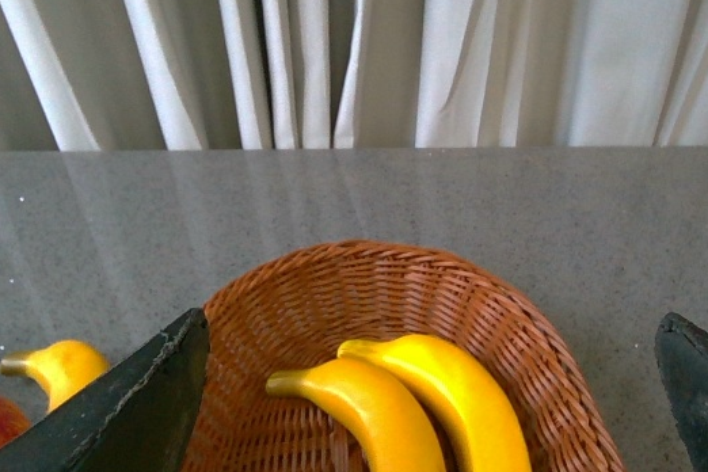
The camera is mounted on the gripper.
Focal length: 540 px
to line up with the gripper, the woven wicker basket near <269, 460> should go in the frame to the right.
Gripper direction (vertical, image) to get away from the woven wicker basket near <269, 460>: up.
